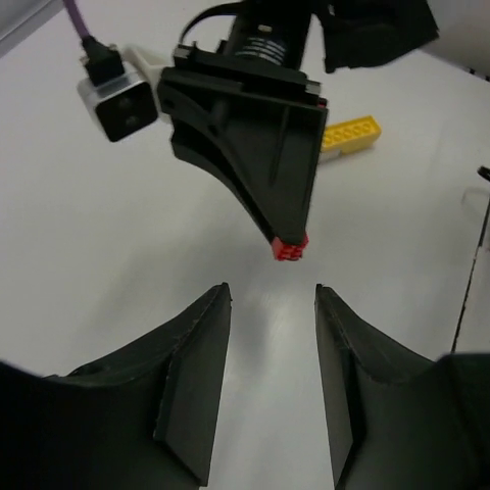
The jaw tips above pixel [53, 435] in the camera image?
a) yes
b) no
a)
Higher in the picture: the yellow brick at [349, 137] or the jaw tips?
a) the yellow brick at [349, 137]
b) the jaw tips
a)
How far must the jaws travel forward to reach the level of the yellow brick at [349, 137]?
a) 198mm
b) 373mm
b)
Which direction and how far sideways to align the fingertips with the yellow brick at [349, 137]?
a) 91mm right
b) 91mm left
a)
